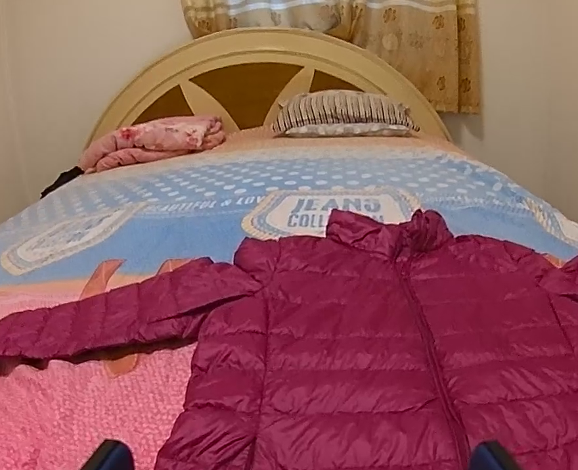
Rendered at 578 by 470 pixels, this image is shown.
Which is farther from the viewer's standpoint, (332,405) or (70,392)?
(70,392)

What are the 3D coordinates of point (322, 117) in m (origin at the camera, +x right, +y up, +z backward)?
(0.129, 0.468, -1.544)

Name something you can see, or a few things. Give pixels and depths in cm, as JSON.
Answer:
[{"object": "magenta quilted puffer jacket", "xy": [375, 438], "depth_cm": 22.9}, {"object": "folded pink blanket", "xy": [152, 139], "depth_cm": 137.8}, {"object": "striped pillow", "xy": [346, 109], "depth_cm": 154.1}, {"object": "cream headboard", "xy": [257, 56], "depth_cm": 169.3}]

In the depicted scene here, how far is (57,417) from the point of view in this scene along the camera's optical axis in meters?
0.27

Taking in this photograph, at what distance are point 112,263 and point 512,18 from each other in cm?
200.4

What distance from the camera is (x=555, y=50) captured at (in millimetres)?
1501

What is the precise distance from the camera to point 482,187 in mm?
826

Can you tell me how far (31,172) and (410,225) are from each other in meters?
2.20

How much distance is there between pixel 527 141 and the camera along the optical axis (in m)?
1.75

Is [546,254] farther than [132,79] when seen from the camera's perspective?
No

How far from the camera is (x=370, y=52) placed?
167.3 centimetres

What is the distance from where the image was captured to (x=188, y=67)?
5.646 ft

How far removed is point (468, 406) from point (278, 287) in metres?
0.22

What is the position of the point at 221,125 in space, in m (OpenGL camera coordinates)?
(-0.293, 0.492, -1.726)

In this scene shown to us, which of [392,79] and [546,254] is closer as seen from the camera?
[546,254]

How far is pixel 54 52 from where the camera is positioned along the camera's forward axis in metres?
1.72

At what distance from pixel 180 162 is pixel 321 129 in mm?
555

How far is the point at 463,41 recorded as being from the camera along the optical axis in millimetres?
1596
